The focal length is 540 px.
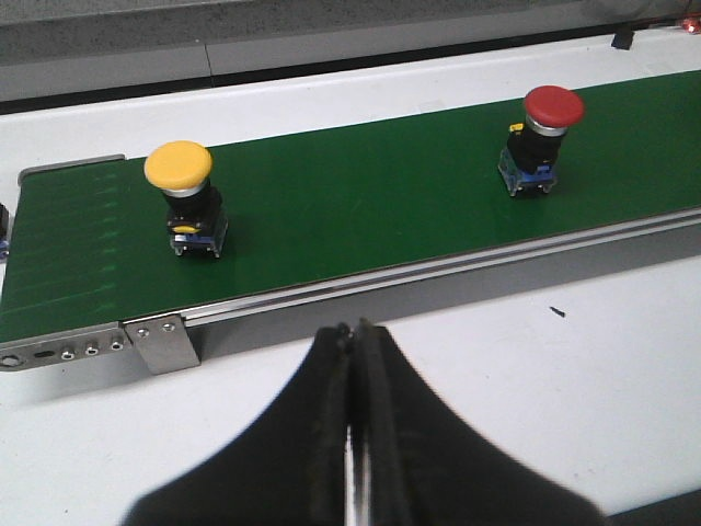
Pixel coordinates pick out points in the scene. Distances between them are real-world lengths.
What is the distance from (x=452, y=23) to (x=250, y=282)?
41.7cm

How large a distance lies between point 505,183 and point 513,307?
0.097 meters

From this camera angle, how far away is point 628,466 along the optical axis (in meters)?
0.347

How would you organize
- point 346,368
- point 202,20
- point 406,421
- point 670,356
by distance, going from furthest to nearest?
point 202,20 > point 670,356 > point 346,368 > point 406,421

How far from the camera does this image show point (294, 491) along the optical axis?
0.061 meters

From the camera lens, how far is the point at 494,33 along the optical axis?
25.00 inches

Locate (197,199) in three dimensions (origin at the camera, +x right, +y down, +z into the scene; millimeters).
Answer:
(-92, -23, 321)

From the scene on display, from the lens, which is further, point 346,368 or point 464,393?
point 464,393

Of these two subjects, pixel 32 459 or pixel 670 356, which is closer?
pixel 32 459

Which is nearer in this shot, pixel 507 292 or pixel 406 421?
pixel 406 421

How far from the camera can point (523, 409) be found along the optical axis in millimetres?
370

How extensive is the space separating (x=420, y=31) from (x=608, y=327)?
37.7 centimetres

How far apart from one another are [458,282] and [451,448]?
37.2cm

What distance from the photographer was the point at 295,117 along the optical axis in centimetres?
56.0

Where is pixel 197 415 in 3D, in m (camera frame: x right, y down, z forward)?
(-0.104, 0.120, 0.365)

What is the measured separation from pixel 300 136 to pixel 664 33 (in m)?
0.512

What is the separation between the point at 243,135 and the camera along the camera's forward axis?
1.778 feet

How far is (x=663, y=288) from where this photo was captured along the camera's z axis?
1.423 feet

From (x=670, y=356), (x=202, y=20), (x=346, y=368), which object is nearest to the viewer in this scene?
(x=346, y=368)

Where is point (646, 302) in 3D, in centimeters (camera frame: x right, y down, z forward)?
(23.2, 5.0, 42.5)

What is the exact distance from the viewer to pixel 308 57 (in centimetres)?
59.8

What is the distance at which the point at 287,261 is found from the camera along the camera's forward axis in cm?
36.0

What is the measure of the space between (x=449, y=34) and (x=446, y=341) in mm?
383
